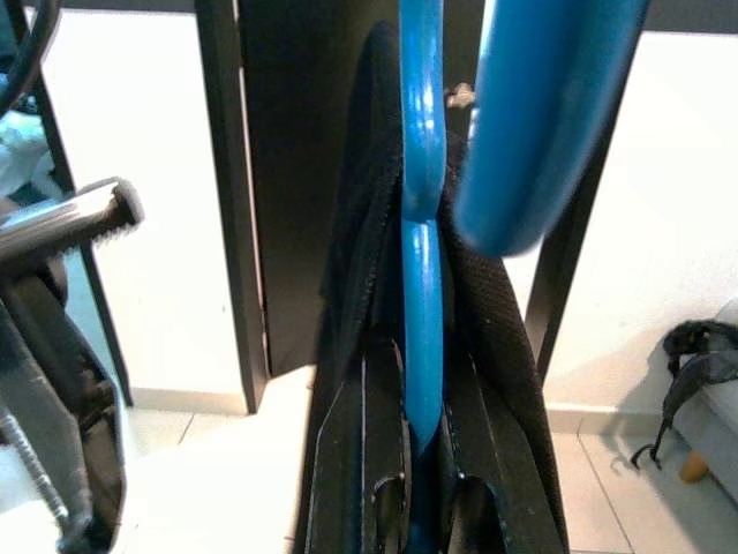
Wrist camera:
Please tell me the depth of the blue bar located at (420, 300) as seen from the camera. 7.2 cm.
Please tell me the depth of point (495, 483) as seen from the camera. 6.3 cm.
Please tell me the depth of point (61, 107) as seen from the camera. 97.4 cm.
